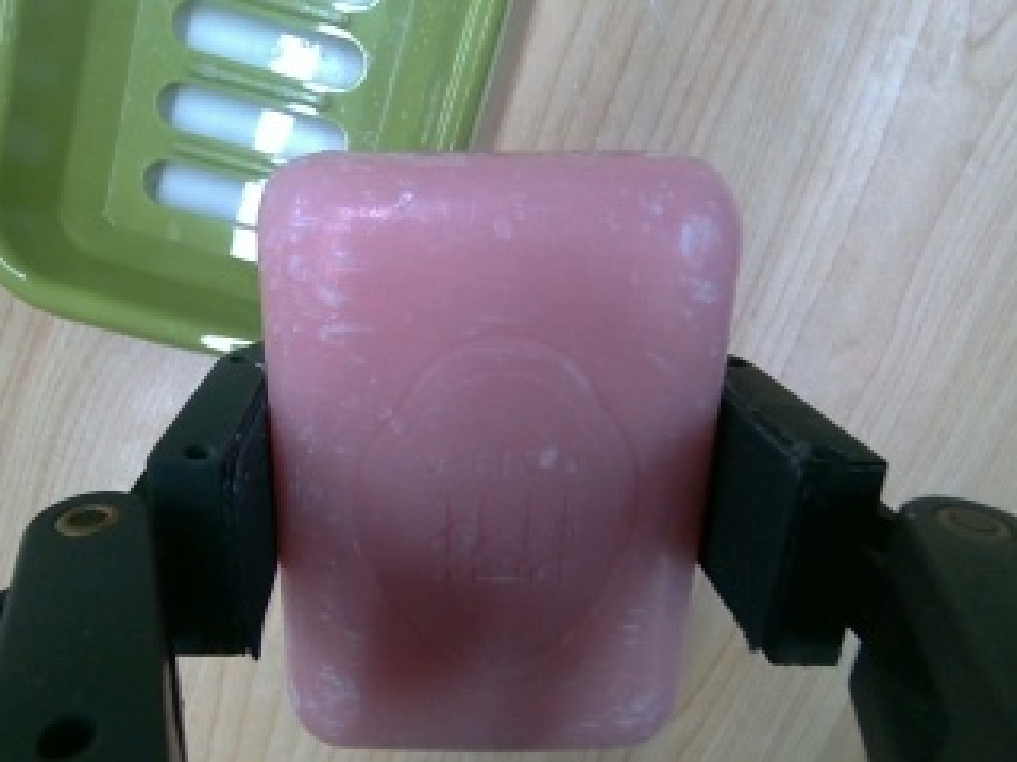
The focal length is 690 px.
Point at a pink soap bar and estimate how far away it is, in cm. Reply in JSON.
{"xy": [498, 288], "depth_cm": 6.6}
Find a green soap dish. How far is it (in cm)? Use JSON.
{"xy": [151, 100], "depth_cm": 15.3}
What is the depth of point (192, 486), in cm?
6.8
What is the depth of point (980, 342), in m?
0.17
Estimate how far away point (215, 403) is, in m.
0.08
